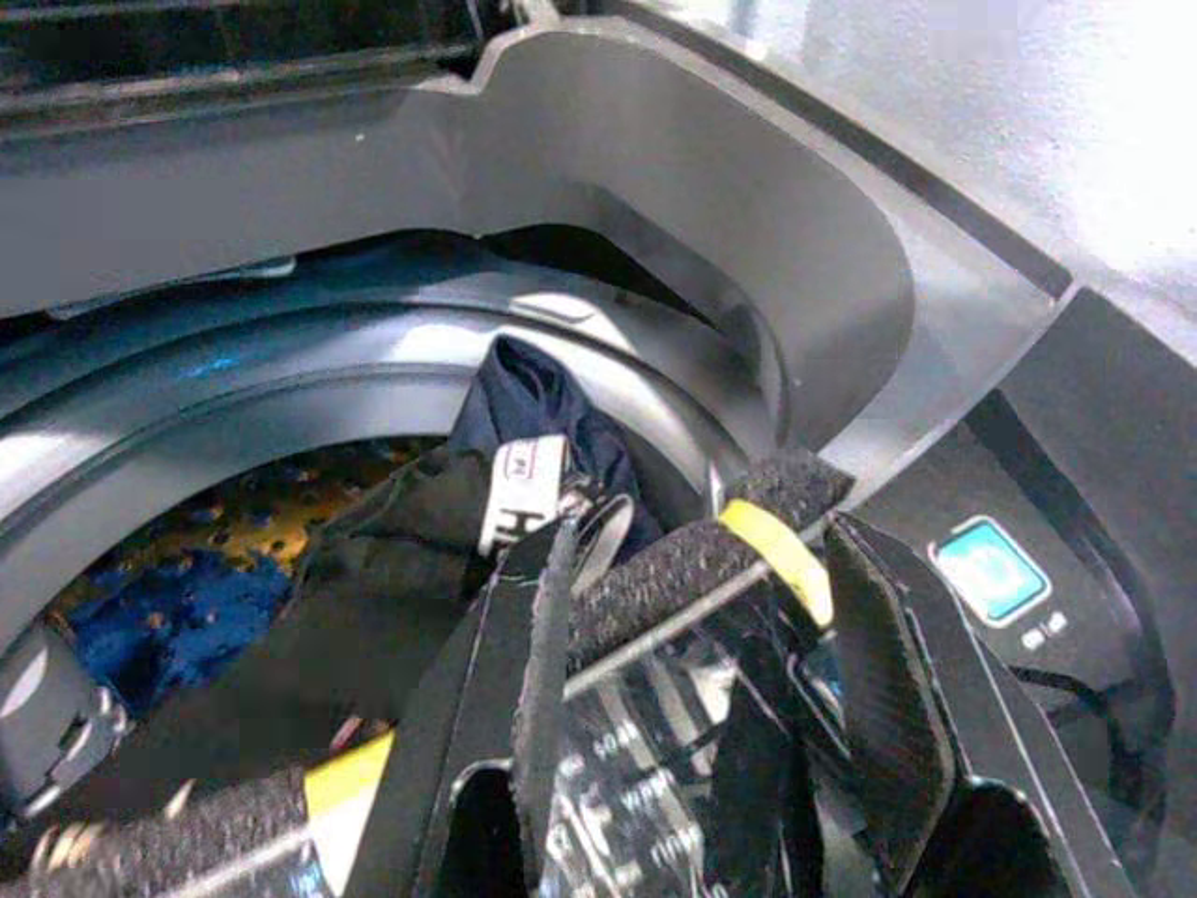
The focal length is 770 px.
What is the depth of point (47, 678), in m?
0.347
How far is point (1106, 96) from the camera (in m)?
0.495
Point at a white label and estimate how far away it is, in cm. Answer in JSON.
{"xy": [526, 472], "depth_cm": 34.5}
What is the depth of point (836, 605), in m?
0.102
